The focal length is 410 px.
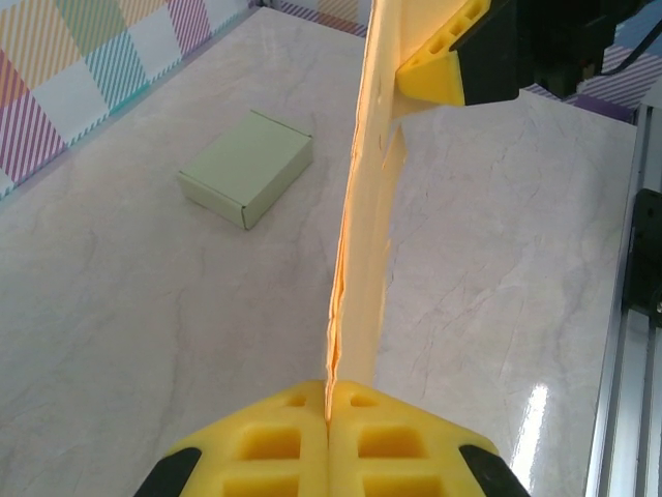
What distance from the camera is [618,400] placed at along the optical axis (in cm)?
40.0

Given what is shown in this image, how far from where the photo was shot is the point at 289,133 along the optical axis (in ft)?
1.767

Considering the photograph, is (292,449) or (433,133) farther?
(433,133)

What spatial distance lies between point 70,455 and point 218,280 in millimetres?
210

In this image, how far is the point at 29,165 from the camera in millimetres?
550

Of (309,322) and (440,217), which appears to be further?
(440,217)

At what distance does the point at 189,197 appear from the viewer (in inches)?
20.37

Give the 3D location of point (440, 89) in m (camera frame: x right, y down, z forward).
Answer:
(0.064, -0.090, 0.227)

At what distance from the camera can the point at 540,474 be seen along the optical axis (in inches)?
14.27

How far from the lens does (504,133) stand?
0.617m

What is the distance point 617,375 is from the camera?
0.413m

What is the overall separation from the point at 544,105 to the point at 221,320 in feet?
1.996

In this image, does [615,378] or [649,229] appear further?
[649,229]

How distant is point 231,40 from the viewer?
73.3 centimetres

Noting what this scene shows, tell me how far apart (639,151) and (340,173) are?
456mm

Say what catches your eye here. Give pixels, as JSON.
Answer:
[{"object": "yellow sheet", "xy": [356, 238]}]

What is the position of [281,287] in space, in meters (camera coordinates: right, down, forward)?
(-0.049, 0.042, 0.459)

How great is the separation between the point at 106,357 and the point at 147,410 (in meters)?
0.073
